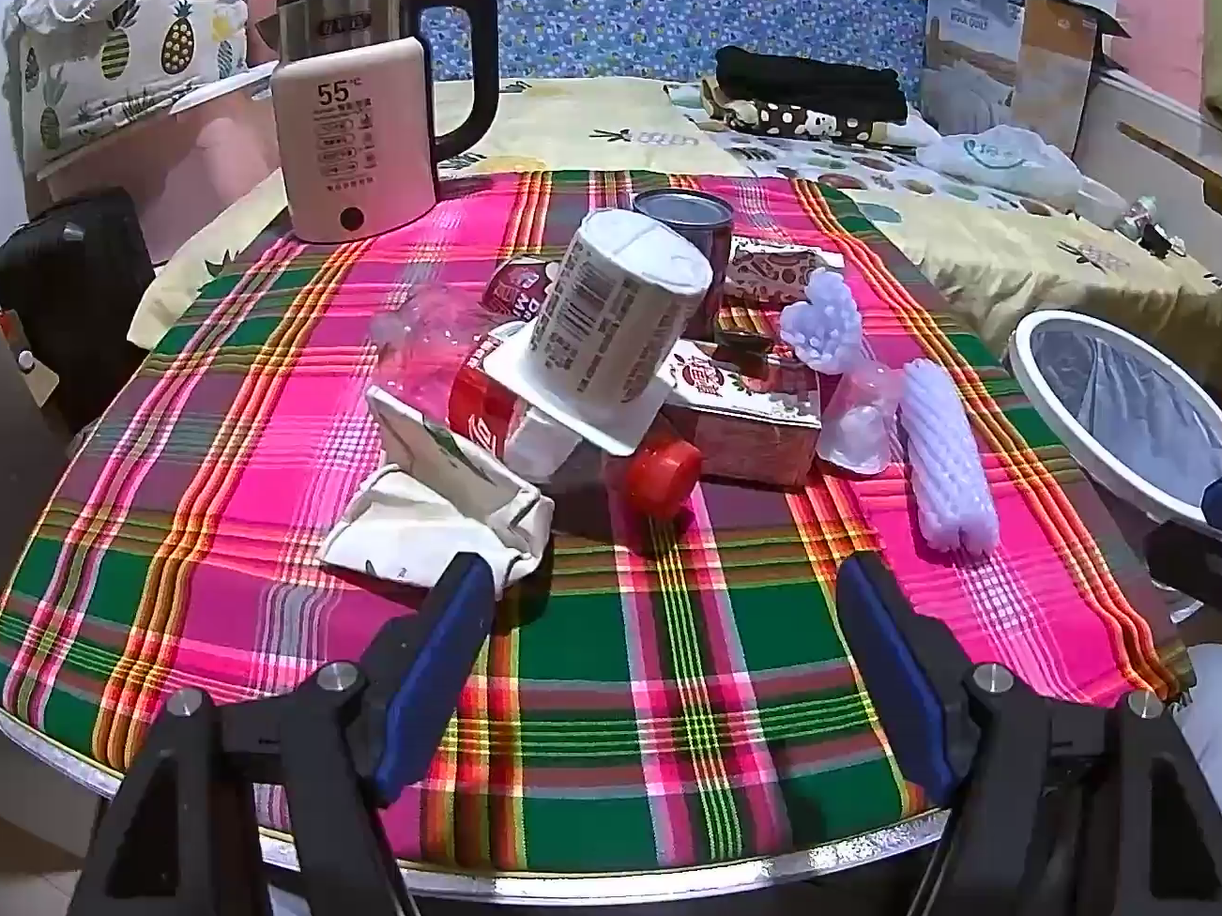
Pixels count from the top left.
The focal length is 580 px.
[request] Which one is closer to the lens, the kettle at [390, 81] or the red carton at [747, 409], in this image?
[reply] the red carton
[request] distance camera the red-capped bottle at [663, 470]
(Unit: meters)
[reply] 0.197 m
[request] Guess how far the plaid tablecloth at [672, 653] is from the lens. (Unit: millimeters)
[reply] 183 mm
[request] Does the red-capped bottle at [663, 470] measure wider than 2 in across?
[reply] no
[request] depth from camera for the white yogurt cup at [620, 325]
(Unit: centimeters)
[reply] 17.5 cm
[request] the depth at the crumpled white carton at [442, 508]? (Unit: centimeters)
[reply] 19.8 cm
